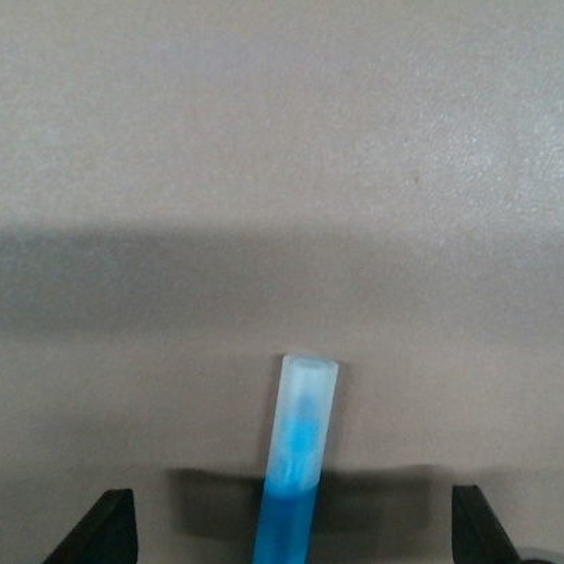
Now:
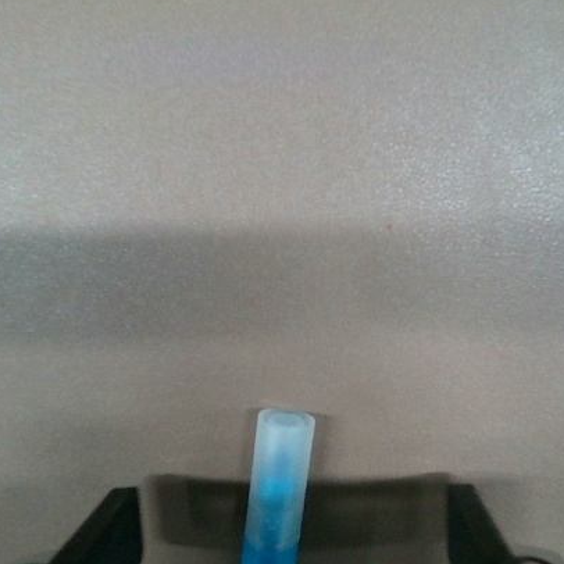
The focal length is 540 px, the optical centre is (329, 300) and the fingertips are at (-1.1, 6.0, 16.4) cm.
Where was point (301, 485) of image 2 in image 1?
[322, 430]
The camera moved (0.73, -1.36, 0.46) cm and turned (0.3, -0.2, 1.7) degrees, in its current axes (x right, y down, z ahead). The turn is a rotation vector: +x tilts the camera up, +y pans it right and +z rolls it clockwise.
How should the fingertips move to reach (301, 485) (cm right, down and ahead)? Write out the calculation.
Same point in image 1: (322, 430)
Lens distortion: small
Corrected for the turn = (322, 430) rotated by (-0.3, 0.2, -1.7) degrees = (328, 433)
Parallax in y = 433 - 485 = -52 px
Pixels from centre = 433 - 300 = 133 px
Depth = (focal length × move down - pixels from centre × move ahead) / parallax = (540 × (-1.36) - 133 × 0.46) / (-52) = (-734.4 - 61.18) / (-52) = -795.58 / (-52) = 15.3 cm
Right of the camera = (x - centre x) × depth / focal length = (301 - 329) × 15.3 / 540 = -0.8 cm
Down from the camera = (y - centre y) × depth / focal length = (485 - 300) × 15.3 / 540 = 5.2 cm
From the fingertips = (right, down, depth) - fingertips = (-0.8, 5.2, 15.3) - (-1.1, 6.0, 16.4) = (0.3, -0.8, -1.1) cm
Between the fingers? yes
